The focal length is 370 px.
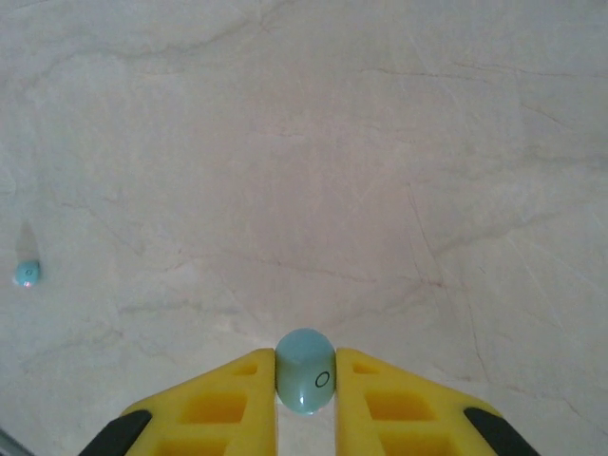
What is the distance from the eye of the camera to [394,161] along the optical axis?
210mm

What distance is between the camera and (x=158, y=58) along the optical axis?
25.9cm

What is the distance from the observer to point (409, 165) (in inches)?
8.18

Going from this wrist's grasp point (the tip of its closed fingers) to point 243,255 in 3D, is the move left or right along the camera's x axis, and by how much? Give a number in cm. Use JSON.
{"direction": "left", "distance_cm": 3.8}

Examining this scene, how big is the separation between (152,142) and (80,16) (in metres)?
0.12

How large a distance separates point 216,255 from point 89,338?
0.463ft

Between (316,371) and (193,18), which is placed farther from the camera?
(193,18)

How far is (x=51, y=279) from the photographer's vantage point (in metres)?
0.31

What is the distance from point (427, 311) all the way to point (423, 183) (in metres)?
0.07

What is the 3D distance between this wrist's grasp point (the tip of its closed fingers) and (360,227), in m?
0.14

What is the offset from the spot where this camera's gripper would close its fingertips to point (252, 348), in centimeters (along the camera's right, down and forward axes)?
(-3.3, 4.5, 15.7)

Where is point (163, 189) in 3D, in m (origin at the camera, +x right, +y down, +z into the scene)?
(-0.097, -0.028, 0.265)

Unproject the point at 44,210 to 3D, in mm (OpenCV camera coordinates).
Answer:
(-212, -16, 307)

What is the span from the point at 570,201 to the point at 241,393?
0.19 metres

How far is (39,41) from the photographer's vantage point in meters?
0.30

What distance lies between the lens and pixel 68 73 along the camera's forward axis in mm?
288

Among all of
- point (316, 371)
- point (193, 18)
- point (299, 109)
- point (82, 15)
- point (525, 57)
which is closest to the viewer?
point (316, 371)

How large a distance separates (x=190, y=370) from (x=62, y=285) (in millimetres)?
136

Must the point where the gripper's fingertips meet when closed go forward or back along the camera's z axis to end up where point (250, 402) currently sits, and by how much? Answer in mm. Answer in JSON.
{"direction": "back", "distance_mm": 26}

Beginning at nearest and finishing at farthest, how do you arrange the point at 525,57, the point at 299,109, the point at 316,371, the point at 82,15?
the point at 316,371 < the point at 525,57 < the point at 299,109 < the point at 82,15

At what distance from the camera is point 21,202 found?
1.035 feet

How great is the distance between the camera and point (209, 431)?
0.191ft

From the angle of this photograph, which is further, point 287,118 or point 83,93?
point 83,93

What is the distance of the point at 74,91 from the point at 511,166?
1.013ft

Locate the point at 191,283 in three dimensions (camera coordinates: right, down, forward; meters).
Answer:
(-0.076, 0.038, 0.262)

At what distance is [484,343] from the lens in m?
0.20

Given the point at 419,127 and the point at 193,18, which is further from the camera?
the point at 193,18
